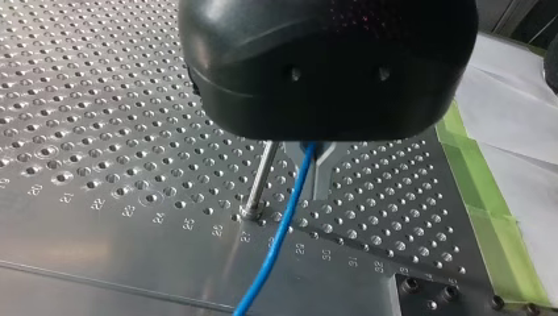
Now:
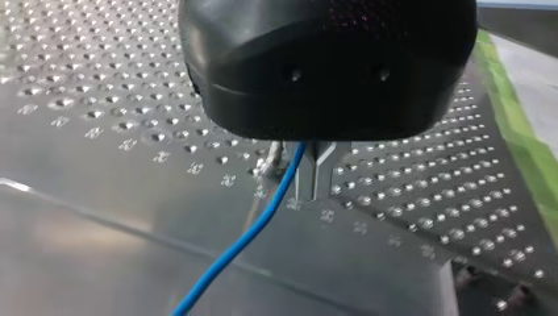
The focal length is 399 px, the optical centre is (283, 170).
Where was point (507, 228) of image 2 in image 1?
[439, 233]
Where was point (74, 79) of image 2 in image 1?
[66, 148]
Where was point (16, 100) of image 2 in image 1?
[23, 182]
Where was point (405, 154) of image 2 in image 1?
[358, 174]
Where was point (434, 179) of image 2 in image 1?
[382, 196]
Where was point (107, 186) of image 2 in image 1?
[121, 255]
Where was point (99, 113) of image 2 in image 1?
[97, 182]
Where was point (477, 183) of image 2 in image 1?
[415, 193]
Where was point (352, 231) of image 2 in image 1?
[320, 259]
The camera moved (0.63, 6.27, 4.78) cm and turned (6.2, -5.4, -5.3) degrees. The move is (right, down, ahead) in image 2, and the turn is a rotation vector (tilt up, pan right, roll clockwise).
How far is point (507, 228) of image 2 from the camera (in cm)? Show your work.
Match in image 1: (439, 233)
Lens distortion: small
Corrected for the turn = (439, 233) rotated by (-6.2, 5.4, 5.3) degrees = (480, 299)
Parallax in y = 299 - 228 = 71 px
Pixels from centre = 299 - 170 = 129 px
Depth = (focal length · move down - pixels from centre · move ahead) / parallax = (399 · 6.27 - 129 · 4.78) / 71 = (2501.73 - 616.62) / 71 = 1885.11 / 71 = 26.6 cm
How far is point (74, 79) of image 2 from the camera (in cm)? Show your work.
Match in image 1: (66, 148)
Lens distortion: small
Corrected for the turn = (66, 148) rotated by (-6.2, 5.4, 5.3) degrees = (114, 174)
Parallax in y = 174 - 79 = 95 px
Pixels from centre = 174 - 170 = 4 px
Depth = (focal length · move down - pixels from centre · move ahead) / parallax = (399 · 6.27 - 4 · 4.78) / 95 = (2501.73 - 19.12) / 95 = 2482.61 / 95 = 26.1 cm
